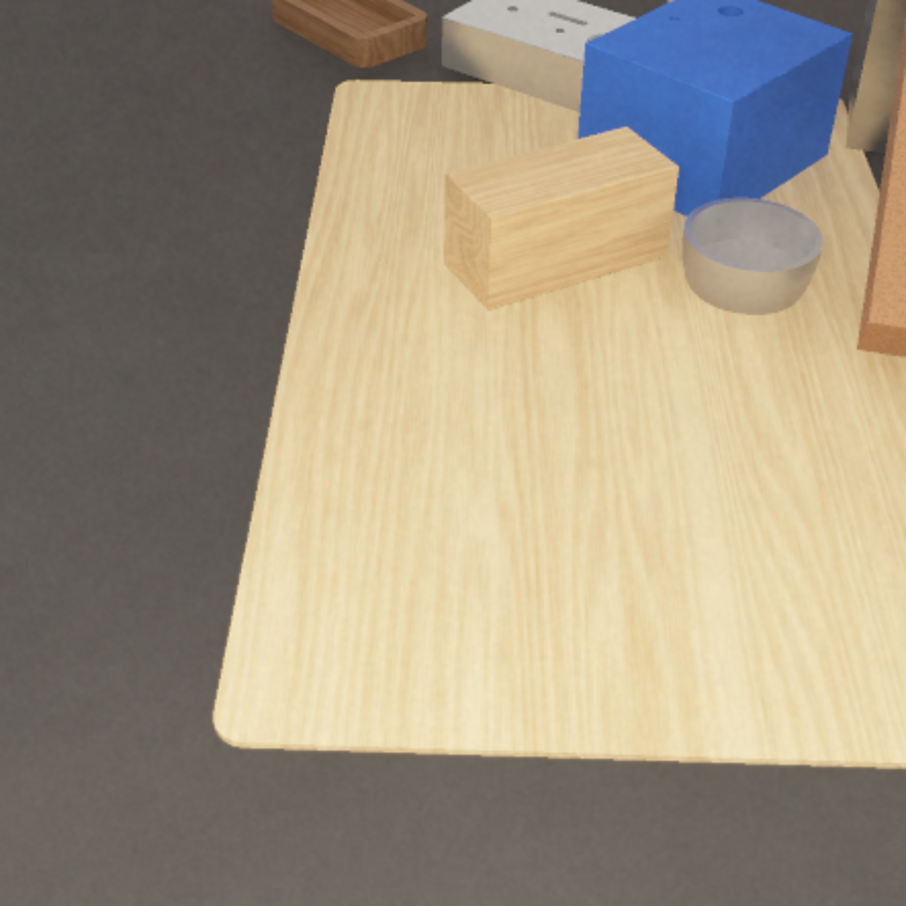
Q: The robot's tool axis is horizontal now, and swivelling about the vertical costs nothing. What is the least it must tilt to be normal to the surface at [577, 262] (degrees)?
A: 0
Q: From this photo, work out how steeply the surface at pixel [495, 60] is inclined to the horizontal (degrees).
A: 90
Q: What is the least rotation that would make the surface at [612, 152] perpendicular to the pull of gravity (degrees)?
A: 0
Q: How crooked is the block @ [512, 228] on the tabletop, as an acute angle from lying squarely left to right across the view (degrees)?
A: 28
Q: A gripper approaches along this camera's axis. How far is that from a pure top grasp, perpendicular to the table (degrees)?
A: 49
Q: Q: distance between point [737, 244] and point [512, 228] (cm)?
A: 11
